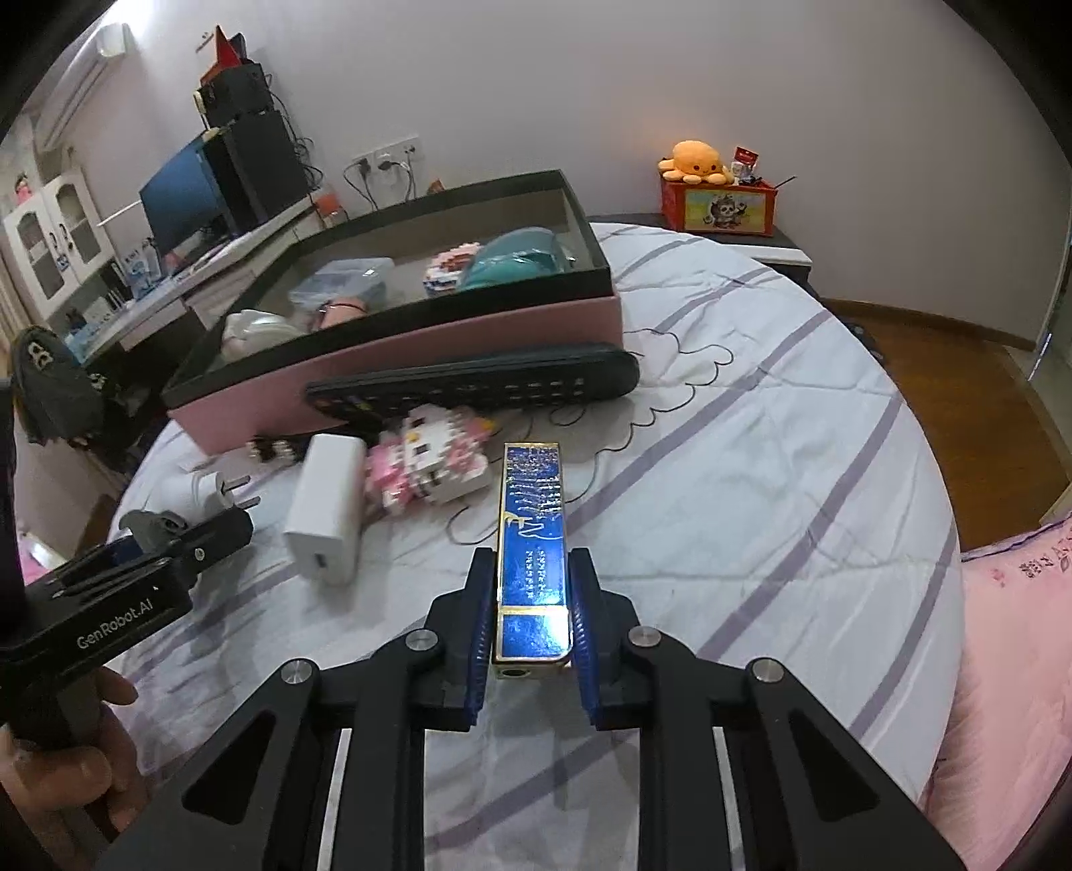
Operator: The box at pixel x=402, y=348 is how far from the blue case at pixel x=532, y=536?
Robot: 10.9 centimeters
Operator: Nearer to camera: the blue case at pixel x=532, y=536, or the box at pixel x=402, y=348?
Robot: the blue case
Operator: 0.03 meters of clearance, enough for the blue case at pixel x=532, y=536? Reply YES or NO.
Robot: YES
